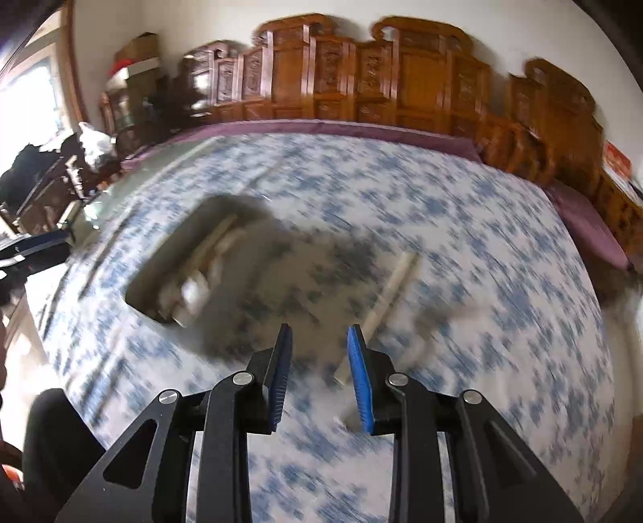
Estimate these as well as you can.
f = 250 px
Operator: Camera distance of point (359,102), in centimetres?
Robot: 102.0 cm from the camera.
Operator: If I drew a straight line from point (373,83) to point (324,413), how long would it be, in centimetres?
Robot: The distance is about 131.2 cm.
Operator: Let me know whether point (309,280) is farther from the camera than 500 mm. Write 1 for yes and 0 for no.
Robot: 0
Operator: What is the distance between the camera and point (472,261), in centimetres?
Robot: Maybe 29.1 cm.
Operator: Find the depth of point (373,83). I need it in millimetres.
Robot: 935 mm, roughly.
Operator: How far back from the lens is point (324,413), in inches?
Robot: It's about 7.4 in away.
